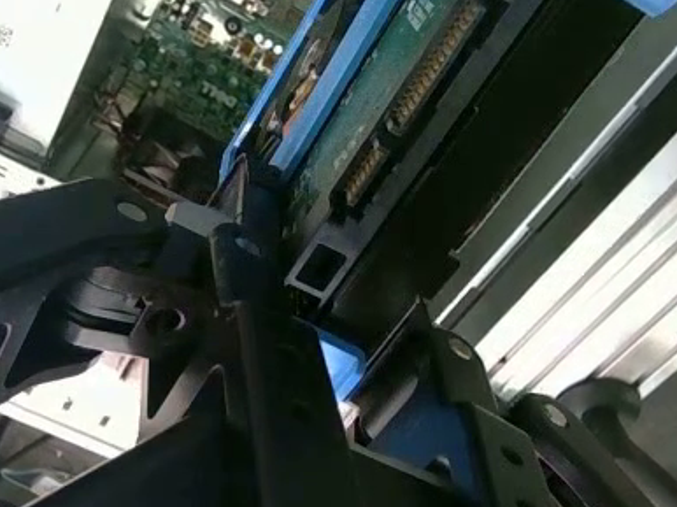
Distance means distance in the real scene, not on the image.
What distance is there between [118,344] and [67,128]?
0.31 m

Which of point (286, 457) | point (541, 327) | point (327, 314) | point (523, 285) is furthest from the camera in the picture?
point (541, 327)

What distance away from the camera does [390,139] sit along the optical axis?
0.387 ft

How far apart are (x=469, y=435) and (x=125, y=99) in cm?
42.0

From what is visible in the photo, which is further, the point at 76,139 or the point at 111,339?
the point at 76,139

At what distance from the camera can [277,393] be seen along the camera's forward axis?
0.08 meters

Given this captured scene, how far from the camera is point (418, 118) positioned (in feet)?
0.38

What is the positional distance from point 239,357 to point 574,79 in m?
0.07

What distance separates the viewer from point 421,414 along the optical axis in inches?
4.53

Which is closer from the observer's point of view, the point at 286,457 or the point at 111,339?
the point at 286,457

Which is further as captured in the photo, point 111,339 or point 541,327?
point 541,327

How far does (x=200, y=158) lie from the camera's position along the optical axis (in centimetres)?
42.1

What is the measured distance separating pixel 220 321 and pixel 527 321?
55.2cm

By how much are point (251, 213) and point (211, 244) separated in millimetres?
20

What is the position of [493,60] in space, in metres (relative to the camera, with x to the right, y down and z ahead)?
(0.024, -0.030, 0.112)

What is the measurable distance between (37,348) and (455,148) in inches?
2.89

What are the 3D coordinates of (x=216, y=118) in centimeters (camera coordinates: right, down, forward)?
(-8.7, -9.6, 49.2)

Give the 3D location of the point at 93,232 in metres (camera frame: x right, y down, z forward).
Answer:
(-0.036, -0.003, 0.101)

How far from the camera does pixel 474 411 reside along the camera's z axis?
0.10 meters

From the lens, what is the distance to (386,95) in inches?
4.75

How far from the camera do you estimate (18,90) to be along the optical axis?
33.5cm

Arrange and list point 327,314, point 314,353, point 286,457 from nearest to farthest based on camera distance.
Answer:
point 286,457
point 314,353
point 327,314

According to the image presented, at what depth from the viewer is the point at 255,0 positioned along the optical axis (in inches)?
17.63
